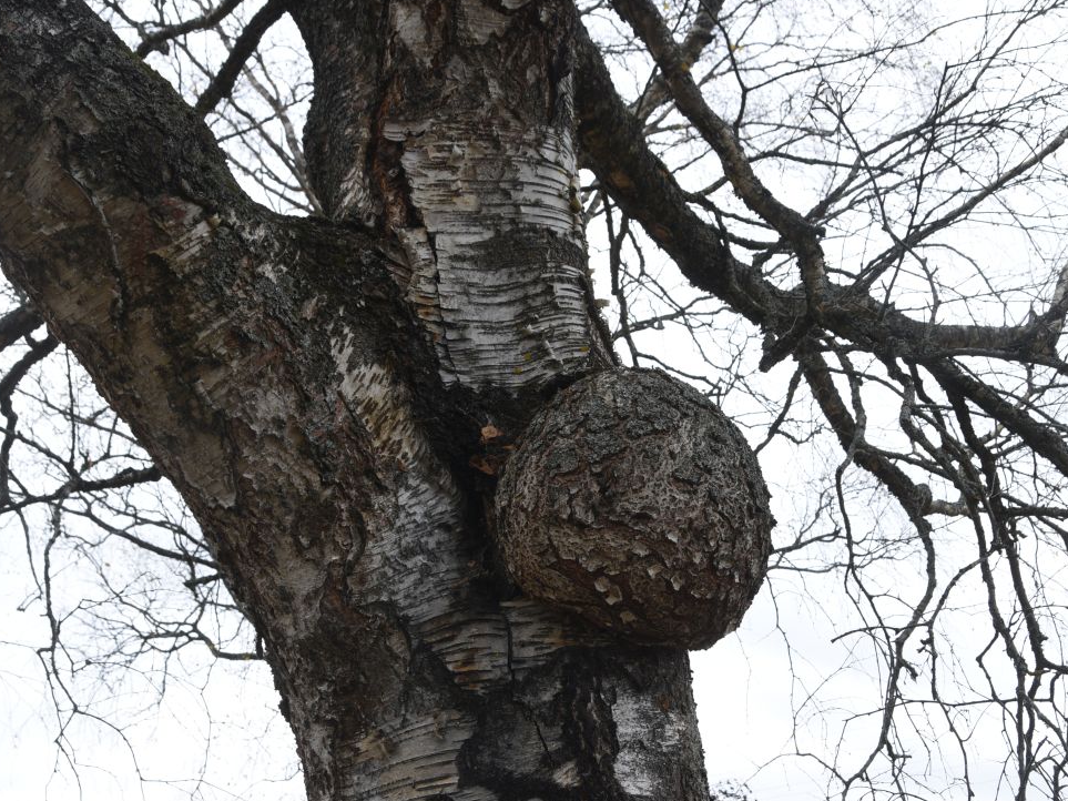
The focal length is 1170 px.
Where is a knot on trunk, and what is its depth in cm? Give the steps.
Location: (638, 510)
Endpoints: (539, 412), (741, 617)
Apparent span = √((741 - 539)² + (617 - 412)²) = 288 px
Physical span ≈ 31.0 cm
Depth = focal length · physical span / apparent span = 1170 · 31.0 / 288 = 125.9 cm
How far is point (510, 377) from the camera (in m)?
1.423
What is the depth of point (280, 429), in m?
1.249
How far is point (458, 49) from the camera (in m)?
1.491
